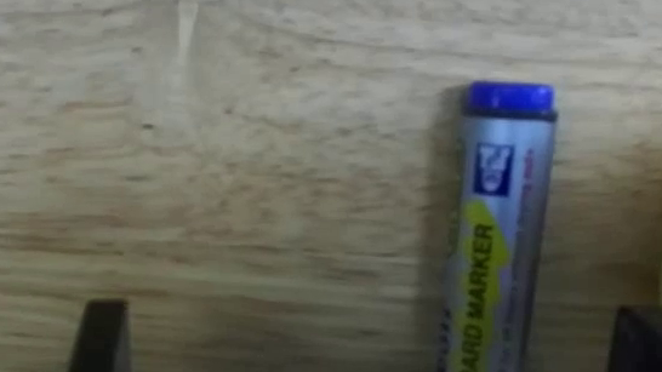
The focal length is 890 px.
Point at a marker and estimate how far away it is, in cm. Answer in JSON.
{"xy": [511, 109], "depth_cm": 17.5}
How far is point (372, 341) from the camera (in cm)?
20.0
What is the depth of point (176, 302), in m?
0.195
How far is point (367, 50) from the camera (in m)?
0.188
